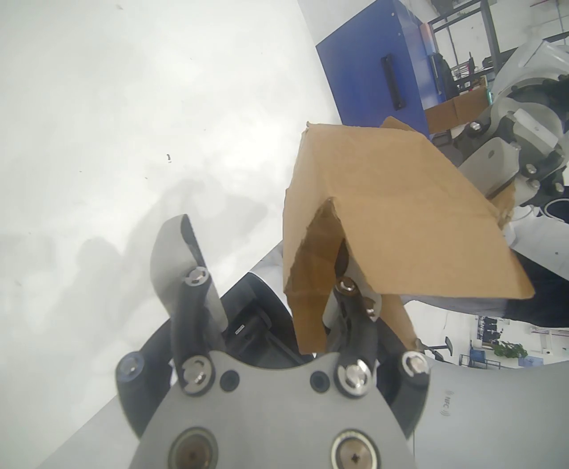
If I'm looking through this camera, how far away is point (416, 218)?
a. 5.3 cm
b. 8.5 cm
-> b. 8.5 cm
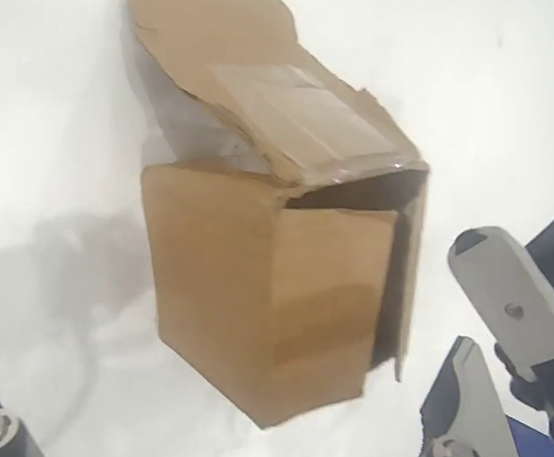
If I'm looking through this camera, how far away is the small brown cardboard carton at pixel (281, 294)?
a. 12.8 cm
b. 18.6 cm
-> a. 12.8 cm
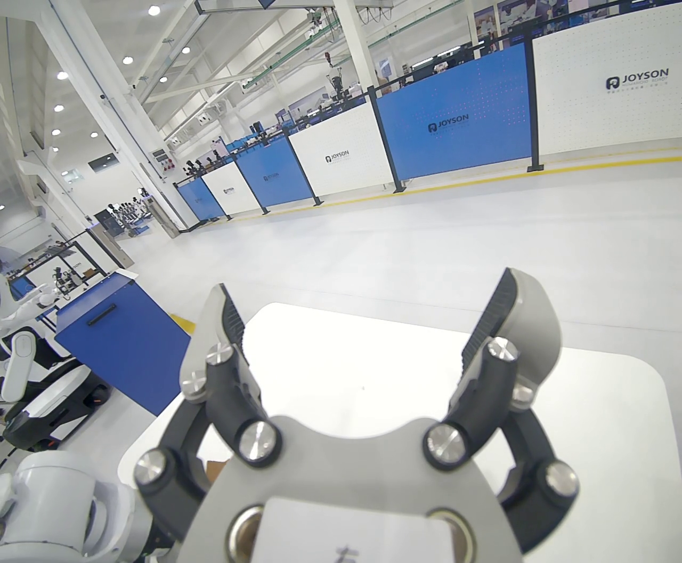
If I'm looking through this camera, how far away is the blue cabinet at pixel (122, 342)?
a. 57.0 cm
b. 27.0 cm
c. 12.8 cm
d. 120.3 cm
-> d. 120.3 cm
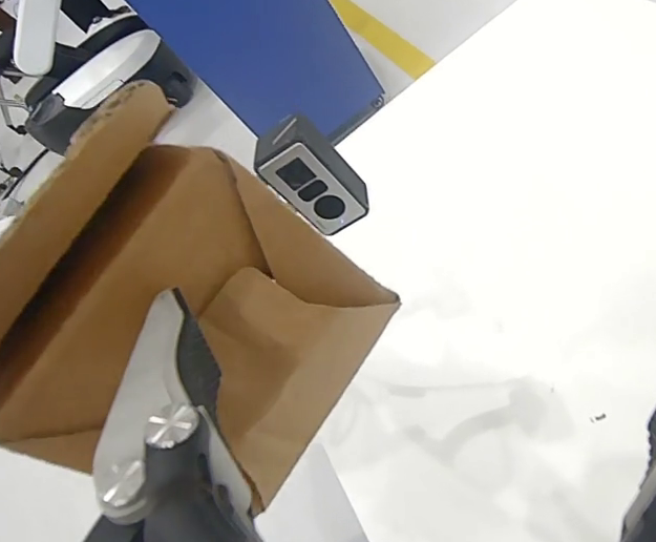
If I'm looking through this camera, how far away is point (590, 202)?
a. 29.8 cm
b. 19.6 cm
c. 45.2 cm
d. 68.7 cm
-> c. 45.2 cm
